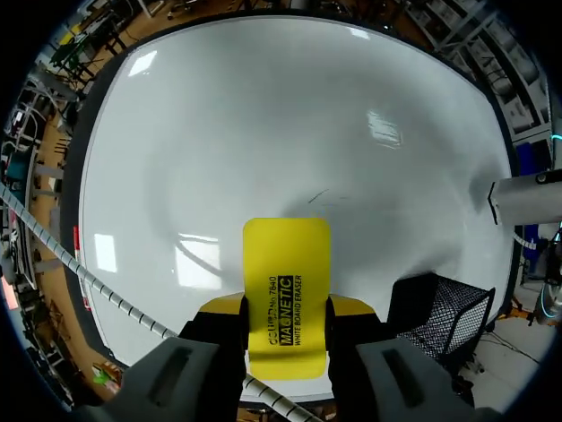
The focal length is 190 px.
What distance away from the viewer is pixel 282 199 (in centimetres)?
17.1

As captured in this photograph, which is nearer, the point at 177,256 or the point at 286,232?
the point at 286,232

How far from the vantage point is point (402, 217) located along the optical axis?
17.1cm

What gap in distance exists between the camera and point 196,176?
0.171 meters

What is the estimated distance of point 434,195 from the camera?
0.173 m

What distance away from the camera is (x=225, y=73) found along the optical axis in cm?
17.8

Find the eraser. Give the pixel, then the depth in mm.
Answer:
[285, 295], 90 mm

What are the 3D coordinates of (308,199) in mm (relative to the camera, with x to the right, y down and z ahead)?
(25, -11, 171)

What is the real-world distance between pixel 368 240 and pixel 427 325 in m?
0.158

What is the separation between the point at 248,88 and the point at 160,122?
0.364ft

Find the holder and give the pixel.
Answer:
(440,313)

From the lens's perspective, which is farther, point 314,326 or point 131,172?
point 131,172

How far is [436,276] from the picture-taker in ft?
0.528

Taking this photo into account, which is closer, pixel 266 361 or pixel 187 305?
pixel 266 361

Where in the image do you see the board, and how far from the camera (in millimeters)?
(264, 131), 174 millimeters

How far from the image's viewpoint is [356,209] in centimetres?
17.1

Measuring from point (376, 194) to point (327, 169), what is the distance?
0.057m

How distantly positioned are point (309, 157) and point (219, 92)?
0.128 m

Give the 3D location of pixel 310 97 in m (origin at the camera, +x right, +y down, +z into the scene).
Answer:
(0.031, -0.124, 0.177)

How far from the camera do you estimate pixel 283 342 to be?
0.275 ft

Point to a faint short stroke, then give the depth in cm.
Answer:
(317, 195), 17.1 cm
